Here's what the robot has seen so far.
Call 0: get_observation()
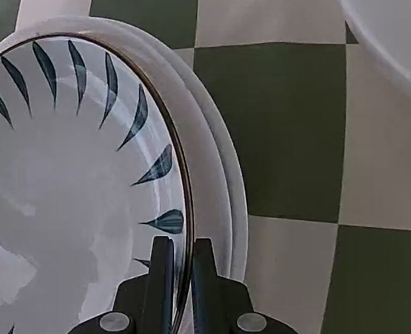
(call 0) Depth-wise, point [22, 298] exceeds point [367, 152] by three centimetres.
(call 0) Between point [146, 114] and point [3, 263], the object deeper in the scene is point [3, 263].
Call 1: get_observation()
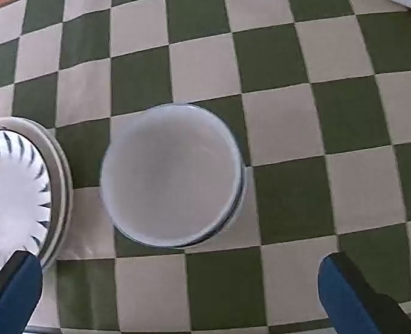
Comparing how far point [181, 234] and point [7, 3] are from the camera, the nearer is point [181, 234].
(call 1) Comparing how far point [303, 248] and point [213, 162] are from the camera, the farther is point [303, 248].
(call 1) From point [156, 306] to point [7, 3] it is fifty centimetres.
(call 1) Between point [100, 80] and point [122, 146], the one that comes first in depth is point [122, 146].
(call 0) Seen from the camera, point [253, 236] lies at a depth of seventeen centimetres.
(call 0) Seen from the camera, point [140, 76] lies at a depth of thirteen centimetres.
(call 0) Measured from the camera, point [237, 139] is seventeen centimetres away.
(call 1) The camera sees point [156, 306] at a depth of thirty-five centimetres.
